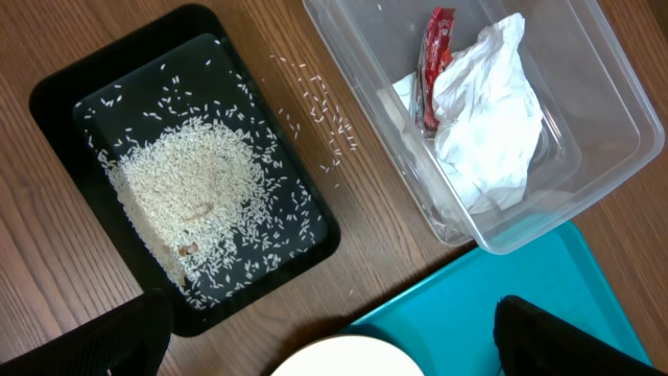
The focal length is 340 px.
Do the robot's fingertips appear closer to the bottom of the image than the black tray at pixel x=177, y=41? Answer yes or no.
Yes
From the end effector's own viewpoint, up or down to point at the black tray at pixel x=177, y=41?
Up
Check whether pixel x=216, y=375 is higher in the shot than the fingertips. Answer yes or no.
No
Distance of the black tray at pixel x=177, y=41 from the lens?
Approximately 33.7 cm
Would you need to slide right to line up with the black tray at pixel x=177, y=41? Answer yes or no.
No
